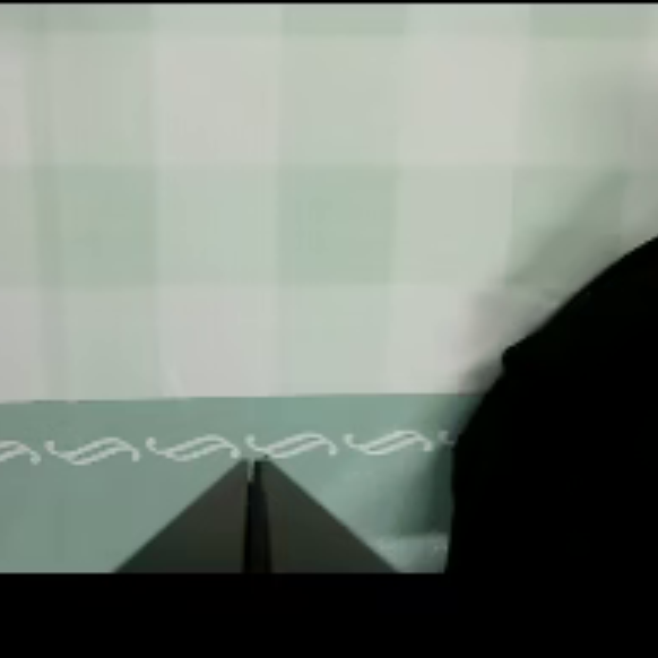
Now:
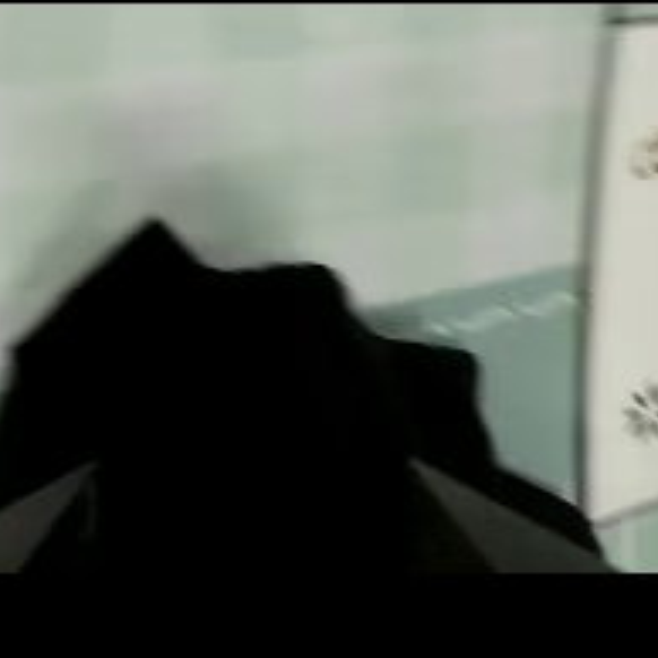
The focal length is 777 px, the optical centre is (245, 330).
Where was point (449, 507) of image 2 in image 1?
on the gripper
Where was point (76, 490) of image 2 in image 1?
on the gripper
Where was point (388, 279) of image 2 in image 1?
out of view
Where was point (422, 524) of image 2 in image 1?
on the gripper
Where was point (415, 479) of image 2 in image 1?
on the gripper
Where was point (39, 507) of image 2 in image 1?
on the gripper
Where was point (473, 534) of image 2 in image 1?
on the gripper
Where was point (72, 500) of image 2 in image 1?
on the gripper
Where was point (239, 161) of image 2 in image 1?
out of view
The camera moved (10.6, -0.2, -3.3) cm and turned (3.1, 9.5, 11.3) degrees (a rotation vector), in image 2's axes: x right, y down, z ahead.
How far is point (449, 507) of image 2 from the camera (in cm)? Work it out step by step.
Match in image 1: it moves with the camera, so can't triangulate
Depth ~ 16.3 cm
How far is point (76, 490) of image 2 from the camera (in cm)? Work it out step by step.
Match in image 1: it moves with the camera, so can't triangulate
Depth ~ 17.3 cm
